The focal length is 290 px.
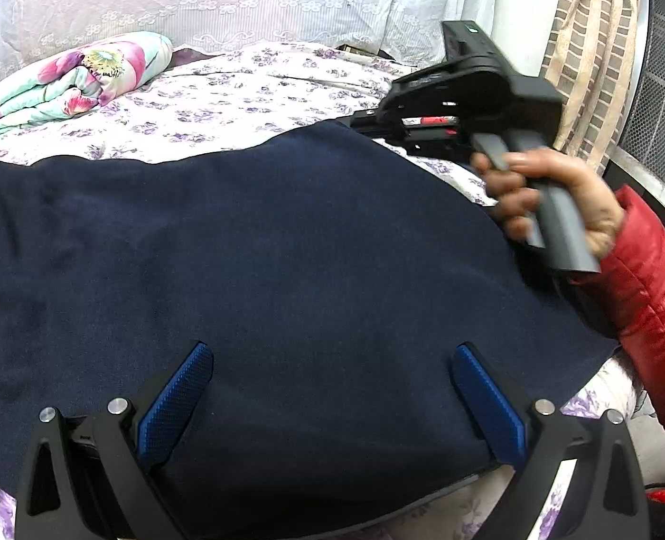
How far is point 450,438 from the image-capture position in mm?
83

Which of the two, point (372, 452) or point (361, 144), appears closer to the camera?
point (372, 452)

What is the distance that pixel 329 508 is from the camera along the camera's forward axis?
0.07 m

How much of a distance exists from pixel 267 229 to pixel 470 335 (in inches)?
4.13

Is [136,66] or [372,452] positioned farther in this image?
[136,66]

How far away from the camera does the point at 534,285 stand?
0.477 feet

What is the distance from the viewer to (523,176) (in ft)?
0.48

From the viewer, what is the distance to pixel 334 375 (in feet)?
0.33

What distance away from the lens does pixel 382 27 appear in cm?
59.9

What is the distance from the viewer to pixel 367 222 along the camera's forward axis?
0.469 feet

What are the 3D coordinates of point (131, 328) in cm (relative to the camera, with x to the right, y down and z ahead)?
(-7.6, 2.2, 9.0)

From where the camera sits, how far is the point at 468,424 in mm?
86

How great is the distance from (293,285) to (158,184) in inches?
3.67

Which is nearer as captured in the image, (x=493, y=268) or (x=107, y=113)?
(x=493, y=268)

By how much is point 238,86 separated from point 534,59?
3.301 feet

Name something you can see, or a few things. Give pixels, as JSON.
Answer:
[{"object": "brick-pattern curtain", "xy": [586, 39]}, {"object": "rolled floral quilt", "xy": [69, 80]}]

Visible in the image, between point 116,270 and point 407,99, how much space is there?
0.625 ft

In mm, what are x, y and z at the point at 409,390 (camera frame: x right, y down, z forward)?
(28, 44, 98)
